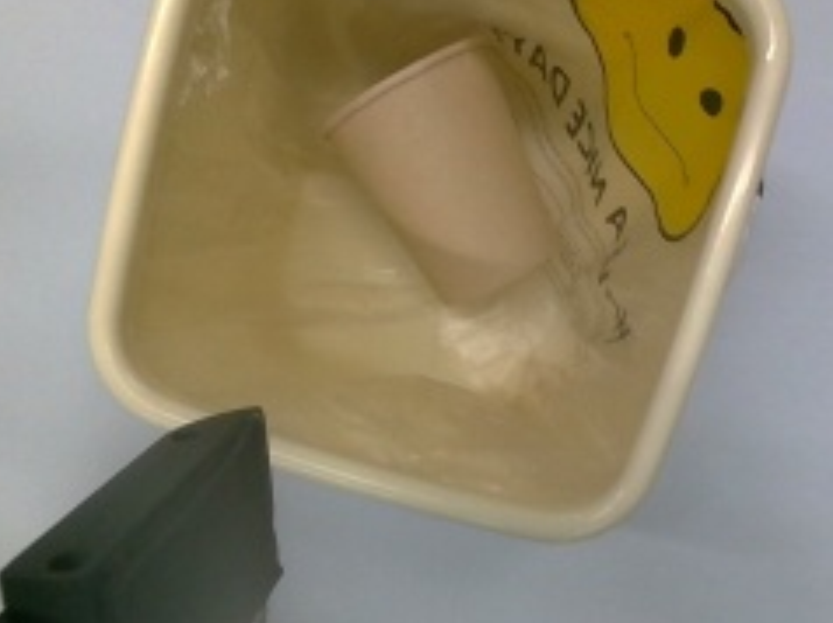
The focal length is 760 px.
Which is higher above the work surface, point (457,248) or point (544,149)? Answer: point (457,248)
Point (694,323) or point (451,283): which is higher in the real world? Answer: point (694,323)
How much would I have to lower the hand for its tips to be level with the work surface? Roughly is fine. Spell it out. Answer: nine inches
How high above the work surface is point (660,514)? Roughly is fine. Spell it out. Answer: zero inches
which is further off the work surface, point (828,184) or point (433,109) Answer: point (433,109)
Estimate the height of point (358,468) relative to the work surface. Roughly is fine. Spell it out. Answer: five inches
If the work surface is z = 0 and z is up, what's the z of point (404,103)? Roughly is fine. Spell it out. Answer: three inches
